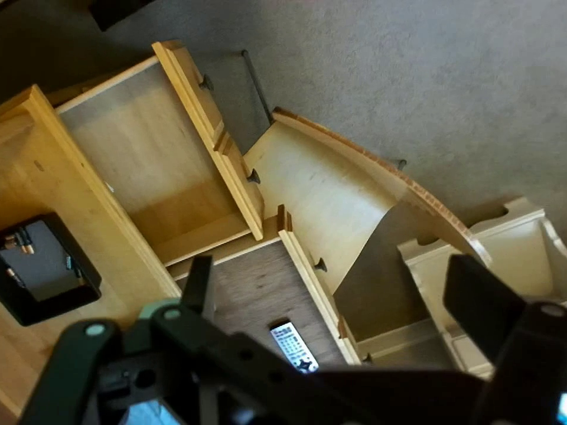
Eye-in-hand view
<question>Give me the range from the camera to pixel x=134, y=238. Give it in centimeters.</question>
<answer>71.7</answer>
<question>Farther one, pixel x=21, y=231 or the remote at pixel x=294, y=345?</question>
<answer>remote at pixel x=294, y=345</answer>
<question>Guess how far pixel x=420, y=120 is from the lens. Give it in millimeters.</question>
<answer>1400</answer>
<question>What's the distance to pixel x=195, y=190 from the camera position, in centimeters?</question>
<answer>84.7</answer>
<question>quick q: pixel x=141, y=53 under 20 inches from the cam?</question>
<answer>No</answer>
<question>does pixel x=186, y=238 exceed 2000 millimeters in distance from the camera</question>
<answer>No</answer>
